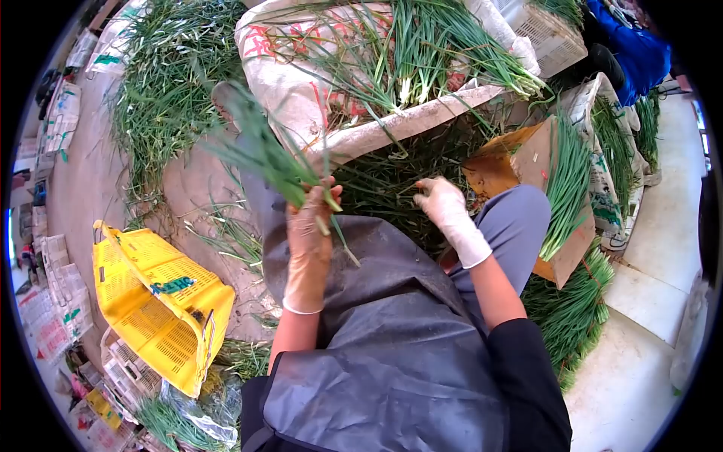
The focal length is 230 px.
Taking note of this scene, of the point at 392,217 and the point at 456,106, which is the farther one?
the point at 392,217

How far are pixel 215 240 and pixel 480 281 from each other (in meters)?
0.915

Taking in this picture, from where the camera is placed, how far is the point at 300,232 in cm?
31.9

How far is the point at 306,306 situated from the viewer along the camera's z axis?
344mm

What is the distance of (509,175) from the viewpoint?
0.537 meters

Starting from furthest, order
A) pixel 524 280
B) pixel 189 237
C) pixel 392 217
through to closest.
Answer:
pixel 189 237, pixel 392 217, pixel 524 280

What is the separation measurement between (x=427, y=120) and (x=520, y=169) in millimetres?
286

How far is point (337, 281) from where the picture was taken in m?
0.447

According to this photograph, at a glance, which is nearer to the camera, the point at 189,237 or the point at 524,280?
the point at 524,280

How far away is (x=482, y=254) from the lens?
0.341m

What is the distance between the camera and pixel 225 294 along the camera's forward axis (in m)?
0.736

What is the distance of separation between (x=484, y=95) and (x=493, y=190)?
0.359 m

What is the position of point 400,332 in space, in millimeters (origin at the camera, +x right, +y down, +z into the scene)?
(51, 147, 303)

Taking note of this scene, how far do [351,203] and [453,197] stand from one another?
0.888ft

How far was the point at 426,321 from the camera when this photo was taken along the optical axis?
0.987ft

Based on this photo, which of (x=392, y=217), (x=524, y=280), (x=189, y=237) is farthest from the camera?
(x=189, y=237)

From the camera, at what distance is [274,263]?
1.414ft

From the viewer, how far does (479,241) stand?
345 mm

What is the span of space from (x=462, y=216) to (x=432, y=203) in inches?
2.31

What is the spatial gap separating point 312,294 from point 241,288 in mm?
676

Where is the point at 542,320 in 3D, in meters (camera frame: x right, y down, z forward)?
(0.747, 0.385, 0.699)

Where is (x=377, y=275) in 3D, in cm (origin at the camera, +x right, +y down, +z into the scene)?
(2.2, 8.1, 40.2)
